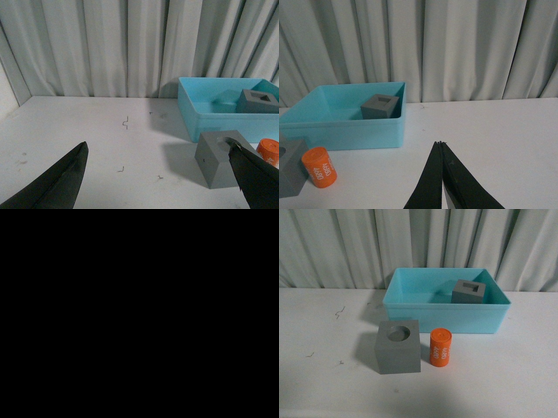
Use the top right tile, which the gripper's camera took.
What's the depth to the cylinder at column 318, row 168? 34.9 cm
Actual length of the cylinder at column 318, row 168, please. 9.3 cm
